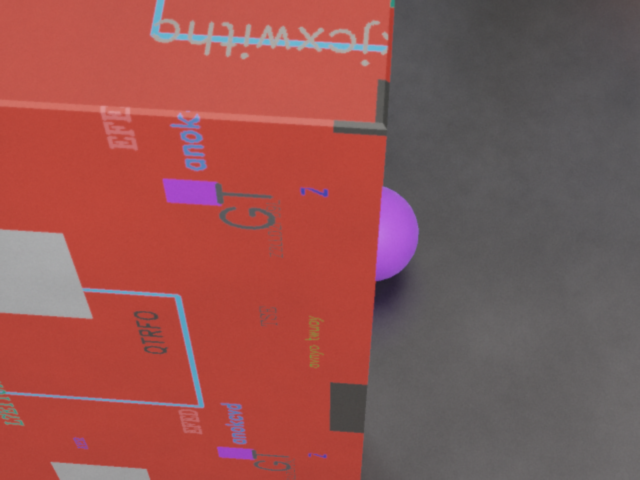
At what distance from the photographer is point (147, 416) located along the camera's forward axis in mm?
329

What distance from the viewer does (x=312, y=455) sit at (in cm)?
34.5

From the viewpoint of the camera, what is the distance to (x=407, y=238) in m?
0.49

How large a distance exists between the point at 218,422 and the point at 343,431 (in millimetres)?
33

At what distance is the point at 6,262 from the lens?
0.853ft

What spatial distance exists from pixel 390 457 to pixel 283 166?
0.28m

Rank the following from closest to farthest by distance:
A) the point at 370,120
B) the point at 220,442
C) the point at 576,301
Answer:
1. the point at 370,120
2. the point at 220,442
3. the point at 576,301

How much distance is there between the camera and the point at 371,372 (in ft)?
1.63

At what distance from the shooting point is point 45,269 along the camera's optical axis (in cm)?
26.1

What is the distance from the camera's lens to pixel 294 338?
28.1 cm

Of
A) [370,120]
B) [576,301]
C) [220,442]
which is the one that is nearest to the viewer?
[370,120]

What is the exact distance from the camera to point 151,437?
342 millimetres

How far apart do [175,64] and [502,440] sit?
0.30 meters

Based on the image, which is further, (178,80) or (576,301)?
(576,301)

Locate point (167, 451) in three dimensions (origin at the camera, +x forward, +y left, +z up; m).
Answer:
(0.351, 0.043, -0.060)

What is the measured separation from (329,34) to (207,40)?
0.071ft

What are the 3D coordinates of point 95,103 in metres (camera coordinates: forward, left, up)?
(0.211, 0.038, 0.023)

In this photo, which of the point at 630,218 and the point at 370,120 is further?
the point at 630,218

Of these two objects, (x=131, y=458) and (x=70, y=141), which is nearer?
(x=70, y=141)

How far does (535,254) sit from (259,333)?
26.7 cm

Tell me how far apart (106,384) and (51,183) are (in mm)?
94

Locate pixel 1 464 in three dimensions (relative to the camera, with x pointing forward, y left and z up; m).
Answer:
(0.371, 0.096, -0.068)

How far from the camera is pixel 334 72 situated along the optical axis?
0.21 meters
